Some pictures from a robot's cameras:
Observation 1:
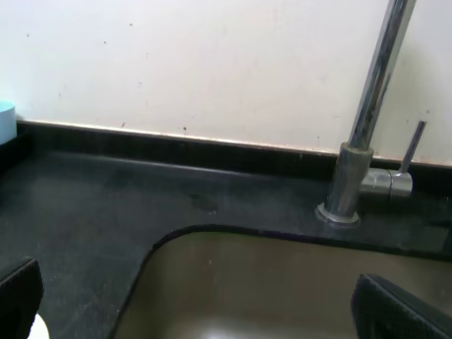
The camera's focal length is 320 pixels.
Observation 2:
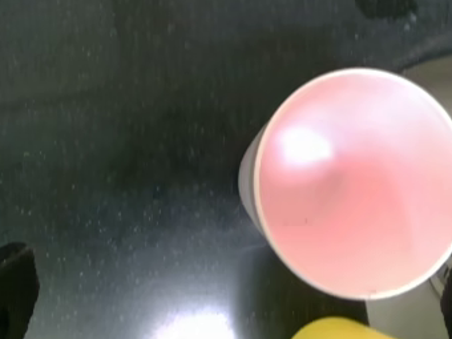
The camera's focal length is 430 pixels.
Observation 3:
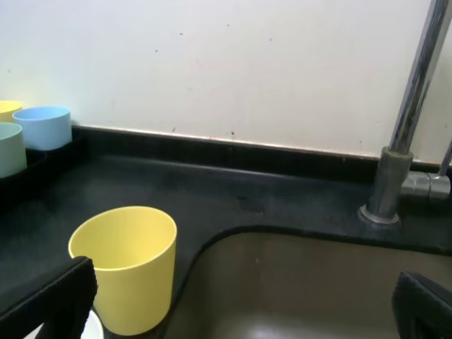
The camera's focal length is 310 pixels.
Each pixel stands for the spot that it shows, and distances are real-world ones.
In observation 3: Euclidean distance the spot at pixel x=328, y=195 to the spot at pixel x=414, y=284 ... 36.8 cm.
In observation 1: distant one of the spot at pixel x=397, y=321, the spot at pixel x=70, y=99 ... The spot at pixel x=70, y=99.
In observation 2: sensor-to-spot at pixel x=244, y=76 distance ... 23.7 cm.
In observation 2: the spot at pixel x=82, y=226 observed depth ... 21.5 cm.
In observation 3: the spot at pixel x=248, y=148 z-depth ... 49.1 cm.
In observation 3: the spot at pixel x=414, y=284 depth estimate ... 8.2 cm.
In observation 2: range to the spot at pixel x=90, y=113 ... 21.9 cm.
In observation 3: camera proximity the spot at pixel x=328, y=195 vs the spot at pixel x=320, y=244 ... The spot at pixel x=320, y=244.
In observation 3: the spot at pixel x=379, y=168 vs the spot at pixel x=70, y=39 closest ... The spot at pixel x=379, y=168.
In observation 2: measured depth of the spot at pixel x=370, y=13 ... 25.7 cm.
